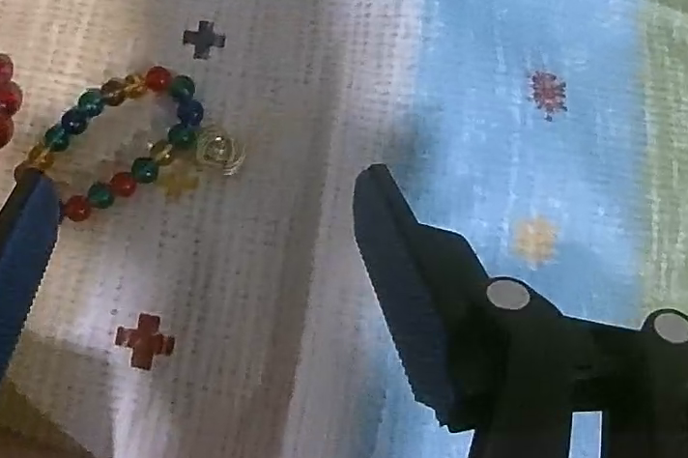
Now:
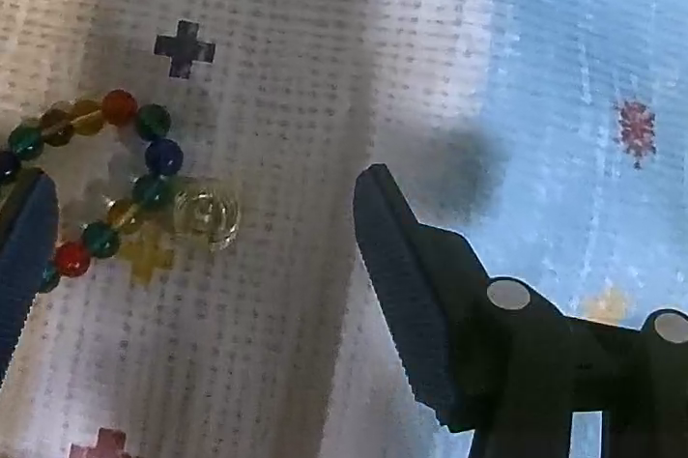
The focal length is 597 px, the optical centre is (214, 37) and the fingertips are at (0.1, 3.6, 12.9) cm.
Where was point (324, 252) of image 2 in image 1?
[305, 176]
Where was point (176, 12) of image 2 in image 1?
[198, 14]
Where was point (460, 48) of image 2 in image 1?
[400, 33]
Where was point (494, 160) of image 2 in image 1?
[428, 112]
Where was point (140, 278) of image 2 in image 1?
[173, 197]
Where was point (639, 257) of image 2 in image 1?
[559, 191]
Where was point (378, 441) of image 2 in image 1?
[354, 317]
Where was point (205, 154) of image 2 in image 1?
[219, 111]
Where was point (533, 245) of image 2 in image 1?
[464, 177]
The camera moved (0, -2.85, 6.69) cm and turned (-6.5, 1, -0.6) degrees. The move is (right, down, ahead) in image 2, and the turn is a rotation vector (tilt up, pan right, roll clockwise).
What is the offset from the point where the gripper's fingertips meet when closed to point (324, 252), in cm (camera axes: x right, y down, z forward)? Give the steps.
Same point in image 1: (305, 176)
Lens distortion: noticeable, but triangulation still works here
Without the rotation = (305, 176) rotated by (6.5, -1, 0.6) degrees = (292, 107)
Shift in y = 107 − 252 = -145 px
Pixels from centre = 107 − 37 = 70 px
Depth = (focal length × move down − pixels from centre × move ahead) ÷ shift = (597 × (-2.85) − 70 × 6.69) ÷ (-145) = (-1701.45 − 468.3) ÷ (-145) = -2169.75 ÷ (-145) = 15.0 cm
Right of the camera ≈ 2.9 cm
Down from the camera ≈ 5.7 cm
From the fingertips = (right, down, depth) − fingertips = (2.9, 5.7, 15.0) − (0.1, 3.6, 12.9) = (2.8, 2.1, 2.1) cm
Is that point where the fingertips would close? no
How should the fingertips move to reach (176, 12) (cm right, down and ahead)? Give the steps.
Same point in image 1: (198, 14)
Lens distortion: small
Without the rotation = (198, 14) rotated by (6.5, -1, 0.6) degrees = (188, -55)
Shift in y = -55 − 12 = -67 px
Pixels from centre = -55 − 37 = -92 px
Depth = (focal length × move down − pixels from centre × move ahead) ÷ shift = (597 × (-2.85) − (-92) × 6.69) ÷ (-67) = (-1701.45 − (-615.48)) ÷ (-67) = -1085.97 ÷ (-67) = 16.2 cm
Right of the camera = (x − centre x) × depth ÷ focal length = (176 − 214) × 16.2 ÷ 597 = -1.0 cm
Down from the camera = (y − centre y) × depth ÷ focal length = (12 − 37) × 16.2 ÷ 597 = -0.7 cm
From the fingertips = (right, down, depth) − fingertips = (-1.0, -0.7, 16.2) − (0.1, 3.6, 12.9) = (-1.1, -4.3, 3.3) cm
Is that point where the fingertips would close? no
